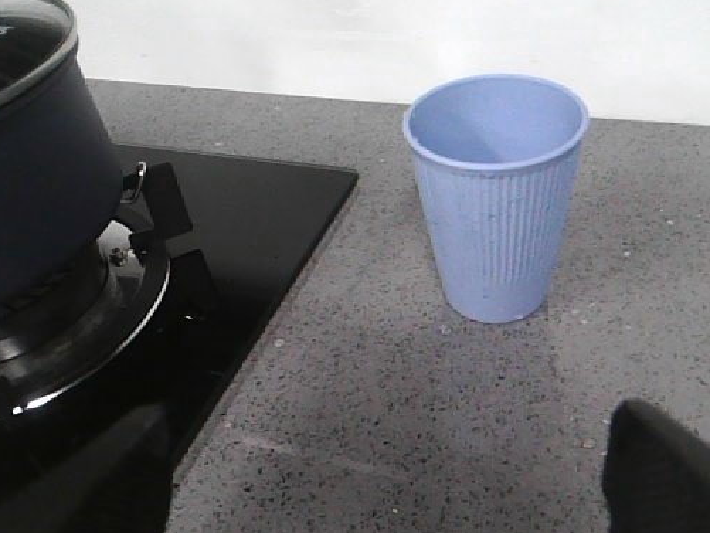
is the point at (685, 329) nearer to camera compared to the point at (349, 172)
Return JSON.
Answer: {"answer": true}
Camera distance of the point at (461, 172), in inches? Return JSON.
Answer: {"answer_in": 11.1}
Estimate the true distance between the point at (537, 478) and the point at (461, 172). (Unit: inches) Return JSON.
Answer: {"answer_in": 5.2}
